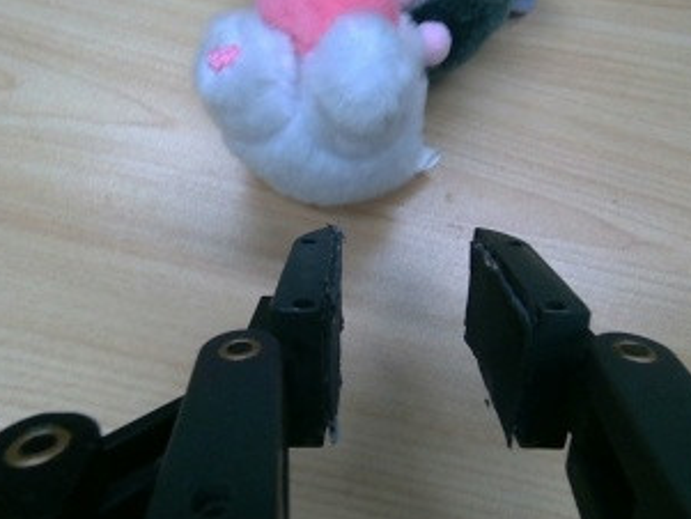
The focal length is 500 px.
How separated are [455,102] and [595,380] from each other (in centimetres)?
11.2

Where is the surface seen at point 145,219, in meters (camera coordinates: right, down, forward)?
(-0.054, -0.011, 0.137)

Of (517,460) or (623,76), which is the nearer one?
(517,460)

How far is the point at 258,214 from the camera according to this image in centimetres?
13.9

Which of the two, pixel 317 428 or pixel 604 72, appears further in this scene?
pixel 604 72

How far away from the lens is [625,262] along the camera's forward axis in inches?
5.52

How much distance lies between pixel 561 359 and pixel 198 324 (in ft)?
0.289

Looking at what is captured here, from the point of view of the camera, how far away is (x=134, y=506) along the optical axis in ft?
0.196

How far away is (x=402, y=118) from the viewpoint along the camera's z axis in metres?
0.103

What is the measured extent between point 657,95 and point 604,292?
77mm

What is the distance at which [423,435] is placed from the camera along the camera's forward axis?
12.1 cm

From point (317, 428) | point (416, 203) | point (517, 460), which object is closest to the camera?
point (317, 428)

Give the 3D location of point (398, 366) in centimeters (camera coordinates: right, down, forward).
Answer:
(1.3, 2.7, 12.6)

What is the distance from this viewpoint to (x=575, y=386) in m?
0.073

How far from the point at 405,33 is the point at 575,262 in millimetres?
79

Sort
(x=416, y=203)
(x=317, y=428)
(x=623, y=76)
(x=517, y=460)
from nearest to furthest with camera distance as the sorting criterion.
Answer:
(x=317, y=428) → (x=517, y=460) → (x=416, y=203) → (x=623, y=76)

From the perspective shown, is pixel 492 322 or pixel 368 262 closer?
pixel 492 322

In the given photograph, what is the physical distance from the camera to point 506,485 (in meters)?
0.117

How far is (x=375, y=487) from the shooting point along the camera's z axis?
0.116m

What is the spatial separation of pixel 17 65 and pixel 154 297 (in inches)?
3.48

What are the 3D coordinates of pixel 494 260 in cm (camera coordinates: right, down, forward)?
(2.7, 0.0, 8.9)

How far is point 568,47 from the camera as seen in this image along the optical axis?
0.168m

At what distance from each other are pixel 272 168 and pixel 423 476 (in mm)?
81
